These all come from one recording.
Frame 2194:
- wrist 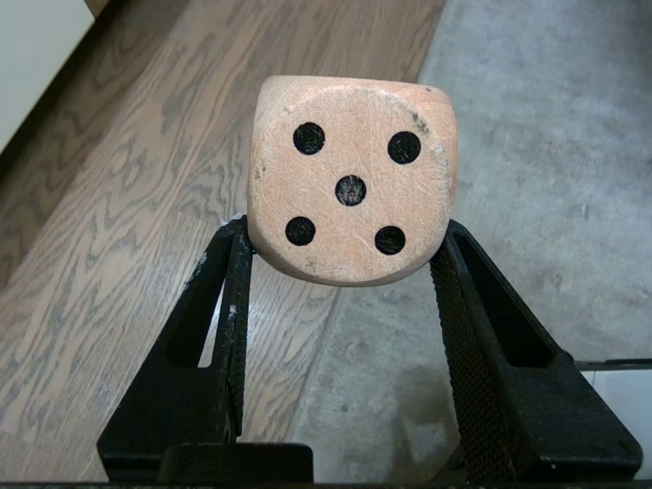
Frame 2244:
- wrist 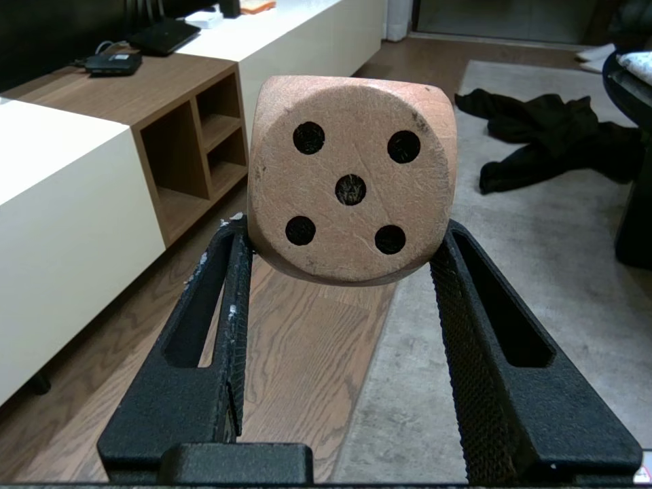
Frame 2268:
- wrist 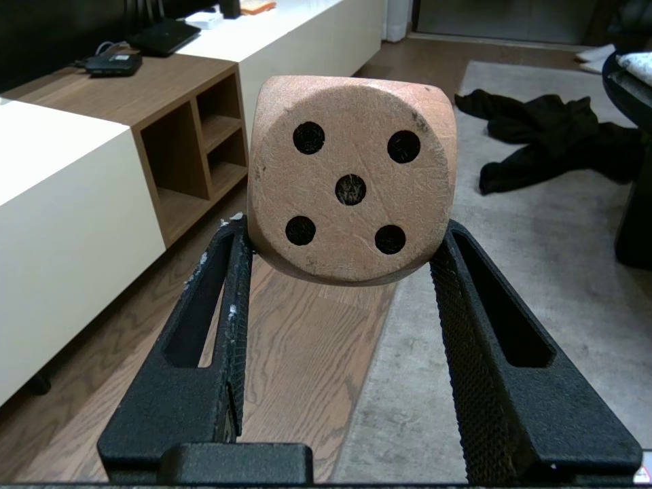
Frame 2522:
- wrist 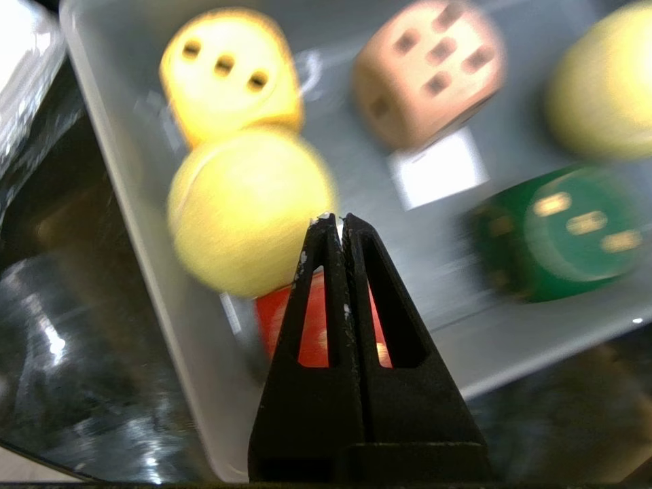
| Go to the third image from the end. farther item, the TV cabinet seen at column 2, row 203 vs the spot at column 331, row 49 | spot at column 331, row 49 |
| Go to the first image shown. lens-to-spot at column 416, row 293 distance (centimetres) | 66.7 |
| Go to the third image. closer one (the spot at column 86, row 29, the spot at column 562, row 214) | spot at column 86, row 29 |
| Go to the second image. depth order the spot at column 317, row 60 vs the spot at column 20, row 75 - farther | spot at column 317, row 60 |
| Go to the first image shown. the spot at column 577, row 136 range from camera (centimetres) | 74.6 |
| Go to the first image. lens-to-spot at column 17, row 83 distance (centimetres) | 56.1 |
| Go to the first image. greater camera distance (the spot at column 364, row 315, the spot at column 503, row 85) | spot at column 503, row 85 |
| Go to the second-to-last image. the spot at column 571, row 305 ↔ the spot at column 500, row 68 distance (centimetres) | 150.1 |
